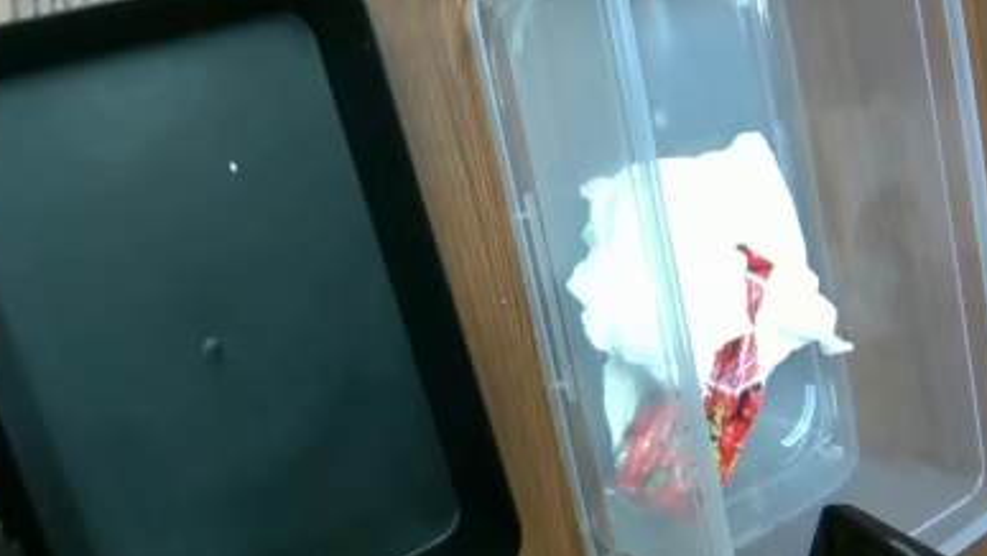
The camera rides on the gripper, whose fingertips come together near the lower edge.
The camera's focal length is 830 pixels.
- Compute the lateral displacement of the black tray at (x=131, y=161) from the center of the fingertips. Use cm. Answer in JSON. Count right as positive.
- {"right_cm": -10.9}
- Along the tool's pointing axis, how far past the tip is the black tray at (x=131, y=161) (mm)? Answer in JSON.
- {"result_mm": 236}
